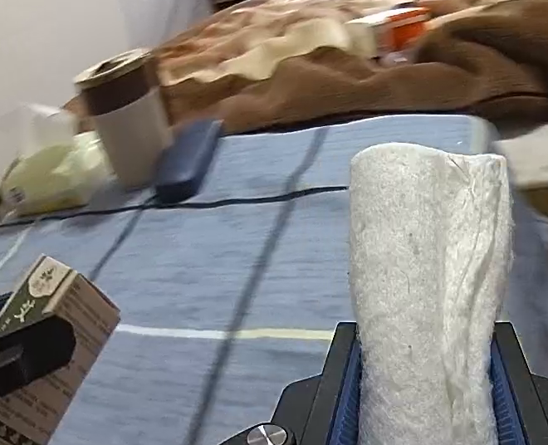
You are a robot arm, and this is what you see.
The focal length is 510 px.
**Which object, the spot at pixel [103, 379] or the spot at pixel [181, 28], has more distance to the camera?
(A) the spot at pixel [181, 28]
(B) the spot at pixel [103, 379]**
A

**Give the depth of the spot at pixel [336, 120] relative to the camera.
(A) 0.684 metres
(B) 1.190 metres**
A

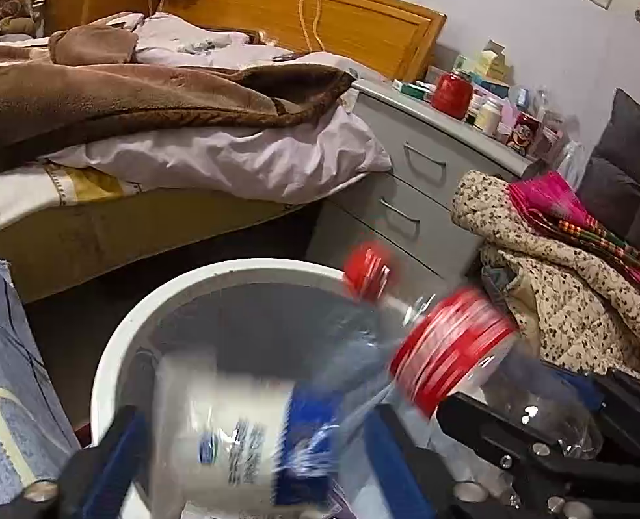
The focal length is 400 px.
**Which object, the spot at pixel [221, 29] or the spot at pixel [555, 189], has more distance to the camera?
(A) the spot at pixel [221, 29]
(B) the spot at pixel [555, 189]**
A

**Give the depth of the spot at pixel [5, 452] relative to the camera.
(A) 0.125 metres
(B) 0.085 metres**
A

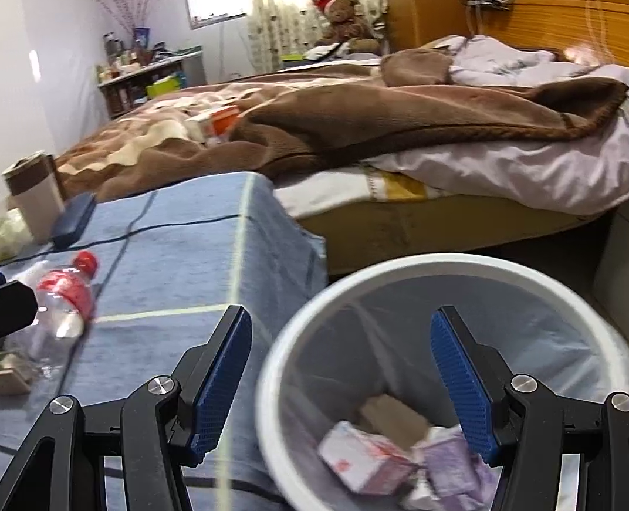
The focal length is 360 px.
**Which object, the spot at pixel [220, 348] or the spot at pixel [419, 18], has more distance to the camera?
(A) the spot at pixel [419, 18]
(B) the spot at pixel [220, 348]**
A

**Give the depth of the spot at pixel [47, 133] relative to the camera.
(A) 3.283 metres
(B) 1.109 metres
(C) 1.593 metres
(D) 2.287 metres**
C

